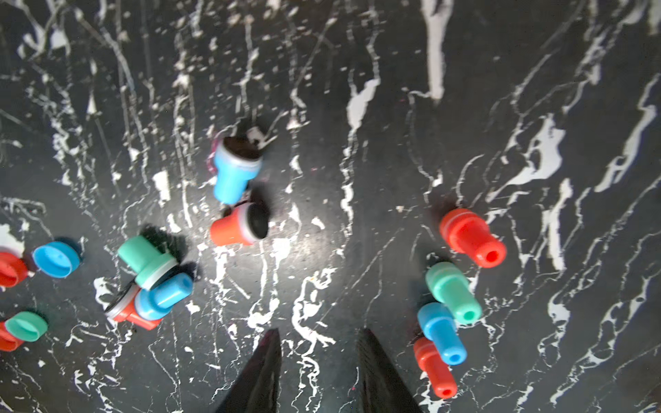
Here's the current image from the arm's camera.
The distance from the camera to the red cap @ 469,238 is fifteen centimetres.
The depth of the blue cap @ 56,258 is eighteen centimetres.
